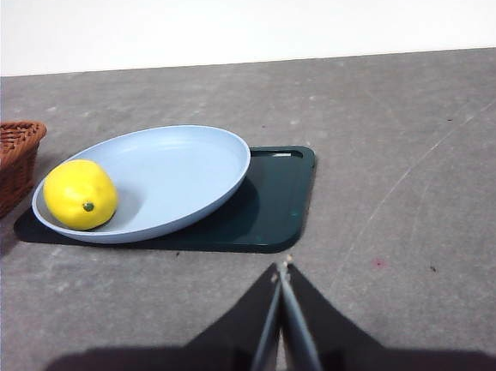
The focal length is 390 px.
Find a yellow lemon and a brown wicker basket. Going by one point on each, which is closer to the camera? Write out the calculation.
Yellow lemon: pixel (81, 197), depth ≈ 30.4 cm
Brown wicker basket: pixel (21, 135), depth ≈ 41.3 cm
Compare the depths: 30.4 < 41.3
Closer to the camera: yellow lemon
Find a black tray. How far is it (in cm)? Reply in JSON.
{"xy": [262, 218], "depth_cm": 33.4}
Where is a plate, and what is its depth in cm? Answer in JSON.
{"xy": [174, 174], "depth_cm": 39.7}
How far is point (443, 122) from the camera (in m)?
0.458
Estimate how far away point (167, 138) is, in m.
0.444
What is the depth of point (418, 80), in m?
0.575
